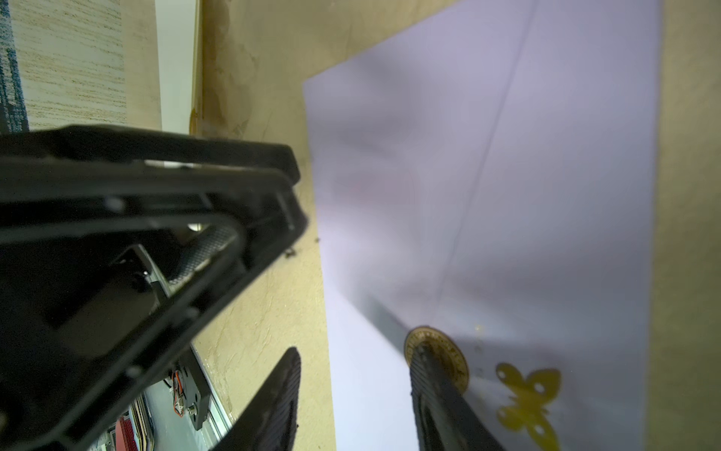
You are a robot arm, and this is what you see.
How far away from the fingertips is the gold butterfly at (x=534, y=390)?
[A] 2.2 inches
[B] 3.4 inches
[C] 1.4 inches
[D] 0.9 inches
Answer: A
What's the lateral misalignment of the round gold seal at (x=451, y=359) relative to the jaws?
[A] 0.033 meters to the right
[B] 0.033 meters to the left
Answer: A
